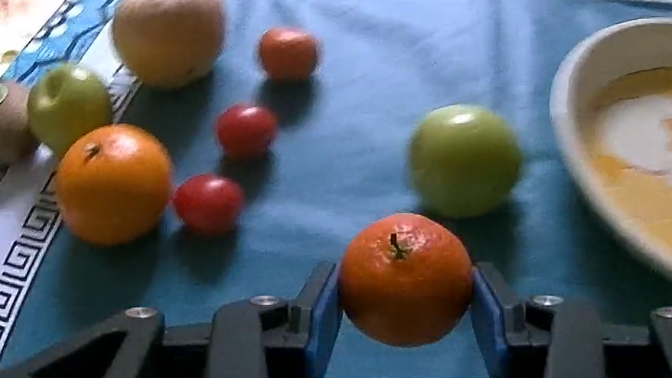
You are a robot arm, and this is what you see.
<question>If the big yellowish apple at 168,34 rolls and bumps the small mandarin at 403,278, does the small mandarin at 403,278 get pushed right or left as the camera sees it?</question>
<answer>right</answer>
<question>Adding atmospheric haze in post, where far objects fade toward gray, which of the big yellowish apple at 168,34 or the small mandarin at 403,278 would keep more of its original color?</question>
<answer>the small mandarin</answer>
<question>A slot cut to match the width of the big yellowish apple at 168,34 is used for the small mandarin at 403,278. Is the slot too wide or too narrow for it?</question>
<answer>too wide</answer>
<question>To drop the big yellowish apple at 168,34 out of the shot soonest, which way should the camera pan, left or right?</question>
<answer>right</answer>
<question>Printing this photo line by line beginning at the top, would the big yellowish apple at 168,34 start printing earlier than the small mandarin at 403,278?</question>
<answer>yes</answer>
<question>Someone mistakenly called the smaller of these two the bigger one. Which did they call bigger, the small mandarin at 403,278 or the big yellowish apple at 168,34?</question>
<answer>the small mandarin</answer>
